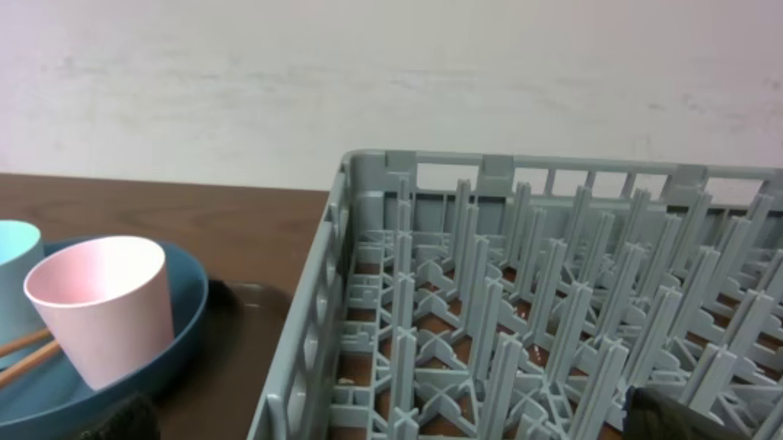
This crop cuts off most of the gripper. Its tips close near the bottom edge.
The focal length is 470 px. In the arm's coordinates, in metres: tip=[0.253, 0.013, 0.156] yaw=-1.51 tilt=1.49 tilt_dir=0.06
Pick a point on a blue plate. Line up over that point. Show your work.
Blue plate: pixel (37, 423)
Where the gripper would land: below the image
Error right in the image ~ -0.174 m
Error up in the image ~ 0.101 m
Image right, in the arm's axes = (cos(yaw), sin(yaw)) = (cos(-1.51), sin(-1.51)) = (0.061, -0.998)
Image up, in the arm's axes = (-sin(yaw), cos(yaw)) = (0.998, 0.061)
Move = error right * image right + error up * image up = -0.174 * (0.061, -0.998) + 0.101 * (0.998, 0.061) = (0.090, 0.180) m
Target = tip + move = (0.253, 0.013) + (0.090, 0.180) = (0.343, 0.193) m
Distance to move = sqrt(0.090**2 + 0.180**2) = 0.201 m
Lined up to begin with (within 0.02 m)? 0.201 >= 0.02, so no
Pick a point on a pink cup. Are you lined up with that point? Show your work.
Pink cup: pixel (98, 284)
Where the gripper would land: below the image
Error right in the image ~ -0.186 m
Error up in the image ~ 0.196 m
Image right, in the arm's axes = (cos(yaw), sin(yaw)) = (cos(-1.51), sin(-1.51)) = (0.061, -0.998)
Image up, in the arm's axes = (-sin(yaw), cos(yaw)) = (0.998, 0.061)
Move = error right * image right + error up * image up = -0.186 * (0.061, -0.998) + 0.196 * (0.998, 0.061) = (0.184, 0.198) m
Target = tip + move = (0.253, 0.013) + (0.184, 0.198) = (0.437, 0.211) m
Distance to move = sqrt(0.184**2 + 0.198**2) = 0.270 m
Lined up (within 0.02 m)? 0.270 >= 0.02, so no
